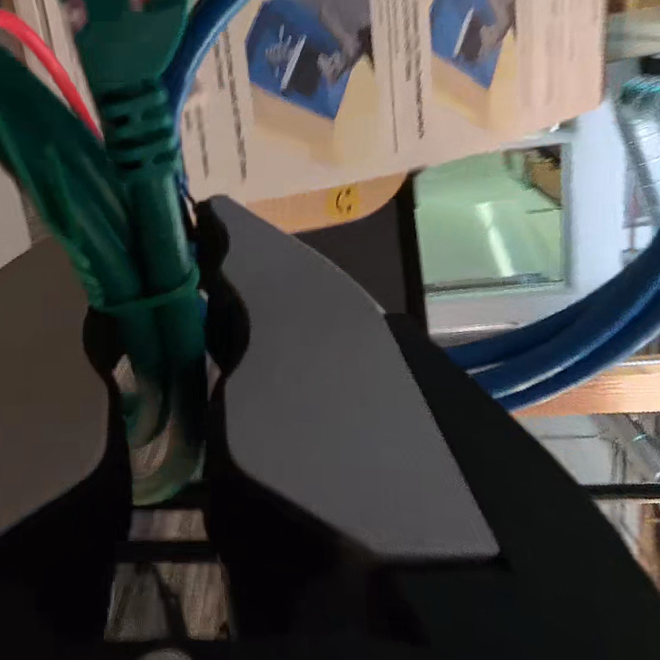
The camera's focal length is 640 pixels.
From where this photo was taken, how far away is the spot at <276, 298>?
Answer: 0.100m
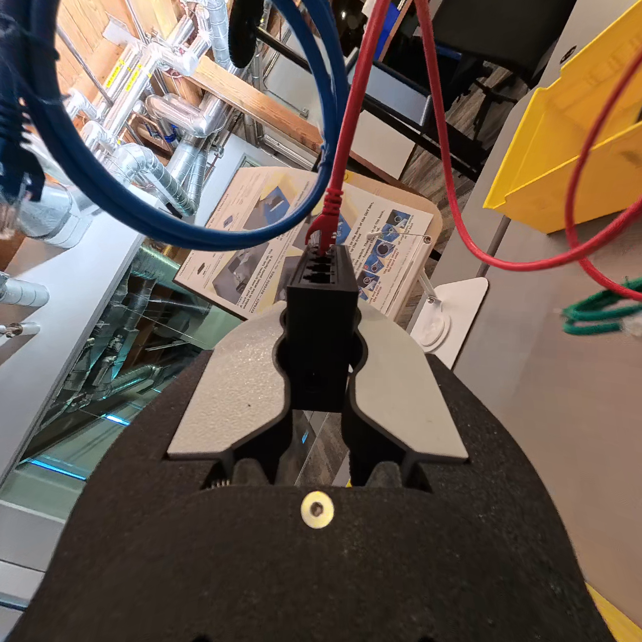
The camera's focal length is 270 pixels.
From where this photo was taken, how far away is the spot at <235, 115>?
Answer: 3.812m
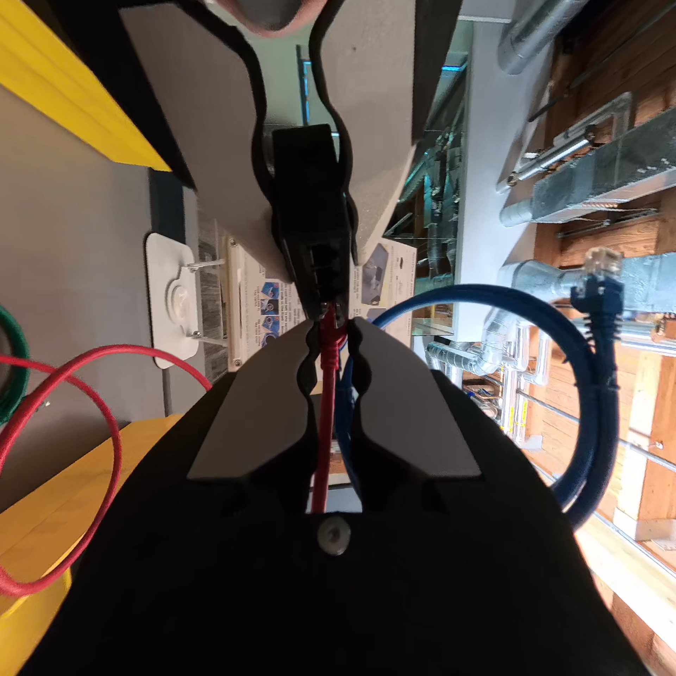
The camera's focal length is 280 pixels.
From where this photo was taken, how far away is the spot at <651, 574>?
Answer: 1.747m
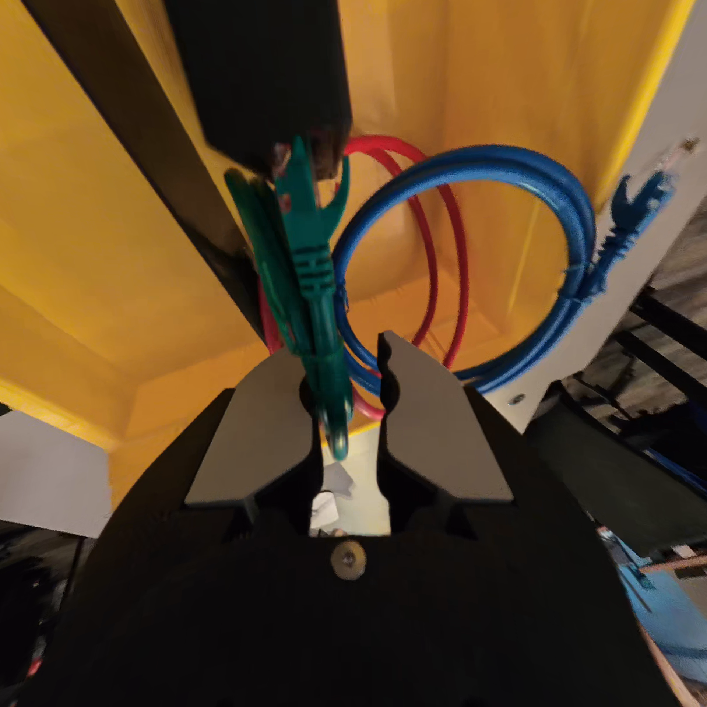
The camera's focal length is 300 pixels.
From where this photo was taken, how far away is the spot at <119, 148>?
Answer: 0.136m
